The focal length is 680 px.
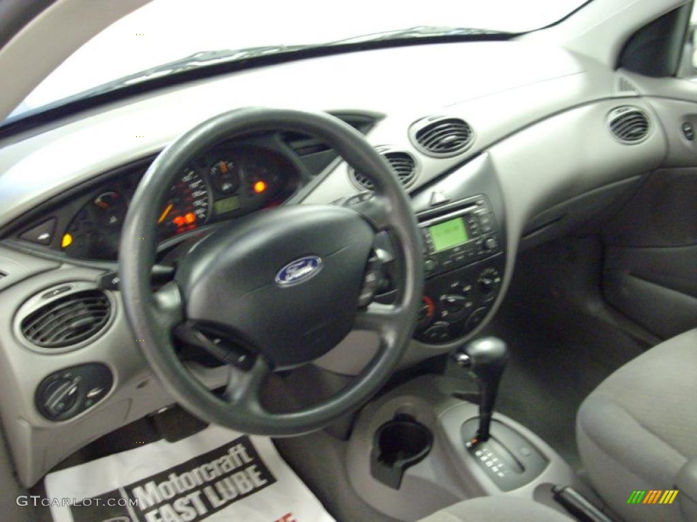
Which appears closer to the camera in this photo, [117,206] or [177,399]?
[177,399]

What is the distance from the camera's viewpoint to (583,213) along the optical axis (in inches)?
67.8

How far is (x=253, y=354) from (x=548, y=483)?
0.69 meters

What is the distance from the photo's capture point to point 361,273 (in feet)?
3.25

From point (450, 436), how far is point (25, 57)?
1057mm

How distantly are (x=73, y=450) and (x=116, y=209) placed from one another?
1.55ft

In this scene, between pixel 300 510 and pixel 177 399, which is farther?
pixel 300 510

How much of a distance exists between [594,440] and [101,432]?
89 cm

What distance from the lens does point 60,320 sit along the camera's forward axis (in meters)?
1.03

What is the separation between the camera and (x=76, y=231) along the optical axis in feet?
3.46

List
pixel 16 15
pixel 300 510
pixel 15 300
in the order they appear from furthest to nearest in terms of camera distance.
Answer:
pixel 300 510 > pixel 15 300 > pixel 16 15

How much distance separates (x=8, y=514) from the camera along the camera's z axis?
125cm

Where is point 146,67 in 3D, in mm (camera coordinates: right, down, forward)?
(-389, -373, 1311)

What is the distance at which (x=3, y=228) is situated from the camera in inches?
38.8

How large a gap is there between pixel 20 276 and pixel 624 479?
39.5 inches

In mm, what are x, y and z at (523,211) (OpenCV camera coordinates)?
(364, -103, 1419)

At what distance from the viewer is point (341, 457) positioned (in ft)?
4.95

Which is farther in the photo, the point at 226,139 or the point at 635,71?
the point at 635,71

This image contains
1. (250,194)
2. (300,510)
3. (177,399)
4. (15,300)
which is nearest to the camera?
(177,399)

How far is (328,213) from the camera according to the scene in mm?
966

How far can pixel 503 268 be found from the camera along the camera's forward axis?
140cm

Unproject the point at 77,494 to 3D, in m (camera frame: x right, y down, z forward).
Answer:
(-0.54, 0.47, 1.36)

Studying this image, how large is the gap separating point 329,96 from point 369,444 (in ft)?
2.41
